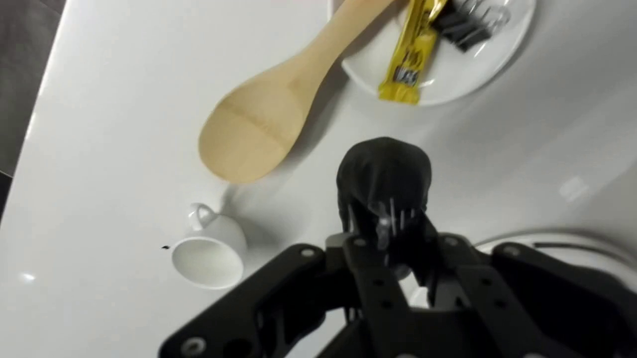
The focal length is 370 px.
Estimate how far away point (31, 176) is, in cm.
32.4
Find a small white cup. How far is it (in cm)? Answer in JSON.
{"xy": [209, 254], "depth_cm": 33.8}
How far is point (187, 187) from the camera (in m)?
0.320
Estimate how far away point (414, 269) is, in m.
0.150
